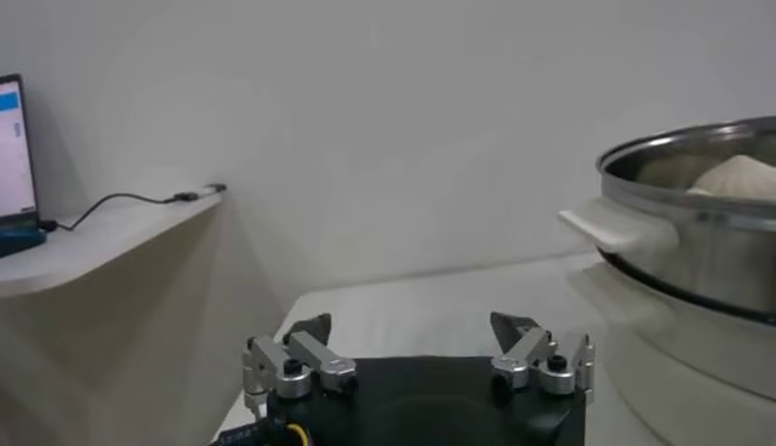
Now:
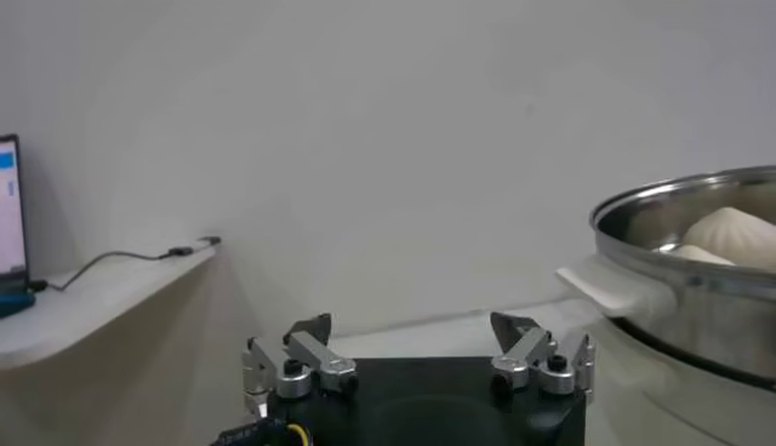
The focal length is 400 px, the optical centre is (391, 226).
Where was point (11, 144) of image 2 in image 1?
[14, 85]
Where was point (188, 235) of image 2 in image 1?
[193, 182]
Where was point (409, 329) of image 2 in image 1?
[411, 280]
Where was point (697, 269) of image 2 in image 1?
[705, 204]
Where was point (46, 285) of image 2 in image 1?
[56, 225]
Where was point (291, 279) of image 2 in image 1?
[295, 228]
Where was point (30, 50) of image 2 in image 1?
out of view
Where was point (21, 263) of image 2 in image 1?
[31, 204]
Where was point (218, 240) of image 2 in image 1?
[224, 187]
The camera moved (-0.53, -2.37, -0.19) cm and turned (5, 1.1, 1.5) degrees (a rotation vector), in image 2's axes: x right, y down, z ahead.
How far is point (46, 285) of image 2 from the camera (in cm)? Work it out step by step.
Same point in image 1: (56, 225)
Lens distortion: small
With the camera's turn undone = (56, 225) rotated by (-5, -1.1, -1.5) degrees = (42, 269)
Shift in y = 269 - 285 = -16 px
Pixels from centre = 269 - 226 = 43 px
Depth = (focal length * move down - pixels from centre * move ahead) / shift = (400 * (-2.37) - 43 * (-0.19)) / (-16) = (-948 - (-8.17)) / (-16) = -939.83 / (-16) = 58.7 cm
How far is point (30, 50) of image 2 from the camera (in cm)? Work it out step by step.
Same point in image 1: out of view, so can't triangulate
Depth ≈ 65.2 cm
